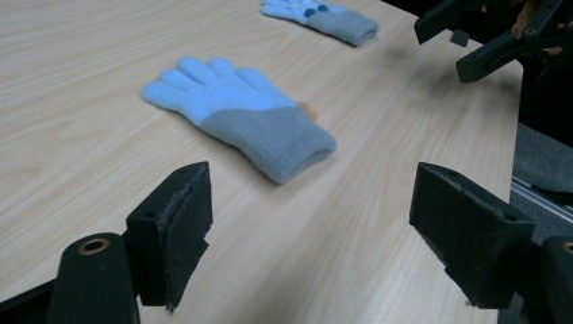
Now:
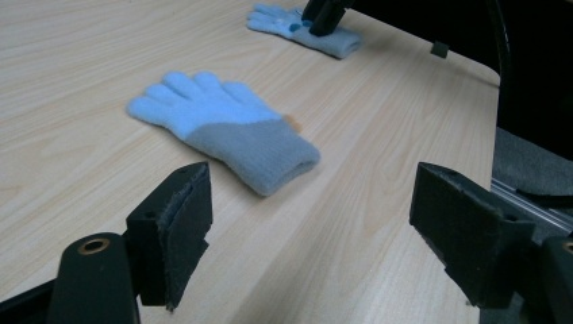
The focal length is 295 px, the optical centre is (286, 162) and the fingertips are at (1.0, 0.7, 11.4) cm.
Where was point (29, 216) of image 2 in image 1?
[47, 198]
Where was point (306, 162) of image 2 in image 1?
[321, 150]
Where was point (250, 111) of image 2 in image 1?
[265, 98]
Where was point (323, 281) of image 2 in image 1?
[338, 270]
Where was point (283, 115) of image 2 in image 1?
[298, 102]
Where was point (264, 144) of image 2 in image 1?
[280, 131]
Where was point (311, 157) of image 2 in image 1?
[327, 145]
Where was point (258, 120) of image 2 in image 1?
[273, 107]
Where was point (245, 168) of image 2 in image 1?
[260, 154]
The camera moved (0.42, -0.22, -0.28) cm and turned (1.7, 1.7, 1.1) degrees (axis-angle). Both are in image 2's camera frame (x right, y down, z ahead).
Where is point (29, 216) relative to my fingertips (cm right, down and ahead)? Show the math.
In image 1: (47, 198)
Lens distortion: small
Corrected for the turn = (47, 198) rotated by (-1.7, -1.7, -1.1) degrees = (32, 213)
Disparity in x = 32 - 29 = 3 px, too small to triangulate
Depth by eye ≈ 14.4 cm
Right of the camera ≈ -12.7 cm
Down from the camera ≈ 2.7 cm
From the fingertips = (right, down, depth) - fingertips = (-12.7, 2.7, 14.4) - (1.0, 0.7, 11.4) = (-13.7, 2.0, 3.0) cm
Is that point where the fingertips would close? no
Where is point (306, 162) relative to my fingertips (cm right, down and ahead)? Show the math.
In image 1: (321, 150)
Lens distortion: small
Corrected for the turn = (321, 150) rotated by (-1.7, -1.7, -1.1) degrees = (312, 158)
Disparity in x = 312 - 306 = 6 px, too small to triangulate
Depth by eye ≈ 18.9 cm
Right of the camera = (x - centre x) × depth / focal length = (306 - 286) × 18.9 / 295 = 1.3 cm
Down from the camera = (y - centre y) × depth / focal length = (162 - 162) × 18.9 / 295 = 0.0 cm
From the fingertips = (right, down, depth) - fingertips = (1.3, 0.0, 18.9) - (1.0, 0.7, 11.4) = (0.3, -0.7, 7.5) cm
Is that point where the fingertips would close? no
